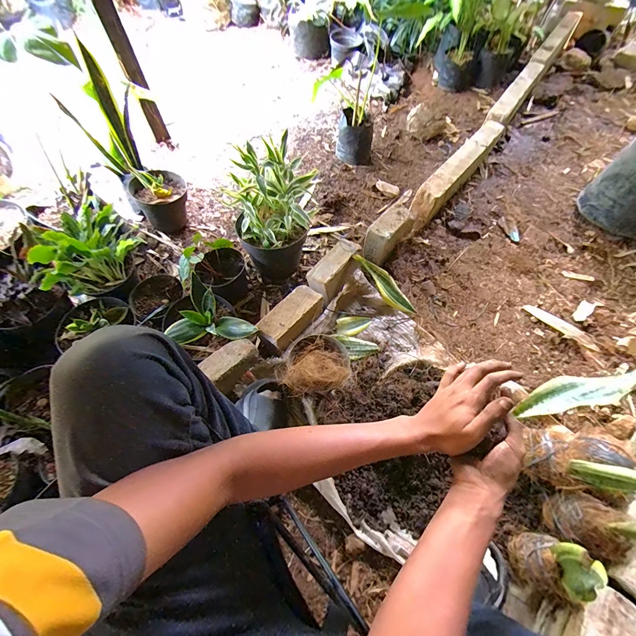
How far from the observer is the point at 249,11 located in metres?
1.877

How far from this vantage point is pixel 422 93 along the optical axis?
1694 mm

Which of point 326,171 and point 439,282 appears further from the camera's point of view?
point 326,171

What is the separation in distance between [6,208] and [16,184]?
41.0 cm

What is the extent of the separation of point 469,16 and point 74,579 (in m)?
2.181

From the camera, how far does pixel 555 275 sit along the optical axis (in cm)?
104.8

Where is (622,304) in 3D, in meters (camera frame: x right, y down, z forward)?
(0.960, -0.044, 0.956)

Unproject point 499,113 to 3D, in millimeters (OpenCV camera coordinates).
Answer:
(758, -851, 1264)

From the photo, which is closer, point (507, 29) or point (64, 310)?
point (64, 310)

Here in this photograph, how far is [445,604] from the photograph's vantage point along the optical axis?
30.5 centimetres

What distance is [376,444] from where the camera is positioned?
0.385 m

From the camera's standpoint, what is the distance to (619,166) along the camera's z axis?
1.044 m

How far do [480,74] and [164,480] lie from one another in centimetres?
222.7

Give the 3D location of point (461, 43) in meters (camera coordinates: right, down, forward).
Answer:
(0.715, -1.369, 1.514)

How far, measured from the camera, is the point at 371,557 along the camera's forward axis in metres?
0.618

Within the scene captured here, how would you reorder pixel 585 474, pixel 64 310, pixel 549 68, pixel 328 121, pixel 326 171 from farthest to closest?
pixel 549 68 → pixel 328 121 → pixel 326 171 → pixel 64 310 → pixel 585 474

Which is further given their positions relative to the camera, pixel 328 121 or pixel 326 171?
pixel 328 121

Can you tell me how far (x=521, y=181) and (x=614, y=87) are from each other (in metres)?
0.984

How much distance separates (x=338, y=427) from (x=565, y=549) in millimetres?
444

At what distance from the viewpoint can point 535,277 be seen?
3.415 feet

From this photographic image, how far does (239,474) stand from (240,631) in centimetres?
19.2

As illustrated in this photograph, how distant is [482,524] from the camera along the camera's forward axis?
1.144ft

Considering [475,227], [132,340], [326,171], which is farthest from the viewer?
[326,171]
